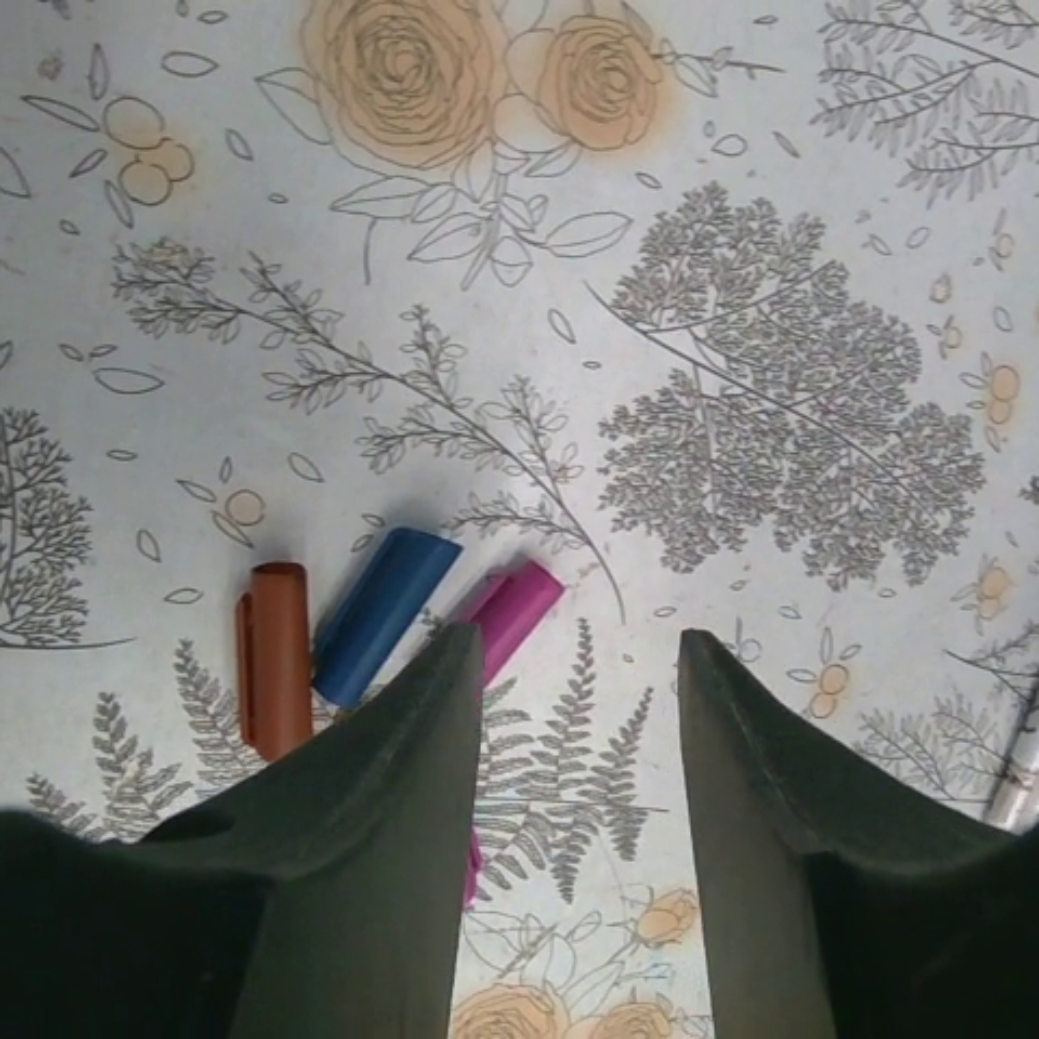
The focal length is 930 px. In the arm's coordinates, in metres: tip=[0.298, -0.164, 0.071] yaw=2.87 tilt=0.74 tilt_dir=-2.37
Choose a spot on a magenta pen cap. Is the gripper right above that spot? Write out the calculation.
Magenta pen cap: at (516, 605)
Going straight down, the gripper lands at: (465, 547)
Gap right in the picture ≈ 0.008 m
Gap up in the picture ≈ -0.011 m
Picture right, in the arm's axes = (cos(yaw), sin(yaw)) = (cos(2.87), sin(2.87)) = (-0.963, 0.268)
Picture up, in the arm's axes = (-sin(yaw), cos(yaw)) = (-0.268, -0.963)
Move = gap right * picture right + gap up * picture up = 0.008 * (-0.963, 0.268) + (-0.011) * (-0.268, -0.963) = (-0.005, 0.013) m
Goal = tip + move = (0.298, -0.164) + (-0.005, 0.013) = (0.293, -0.151) m
Length of the move = sqrt((-0.005)^2 + 0.013^2) = 0.014 m
Lined up (within 0.02 m)? 0.014 < 0.02, so yes
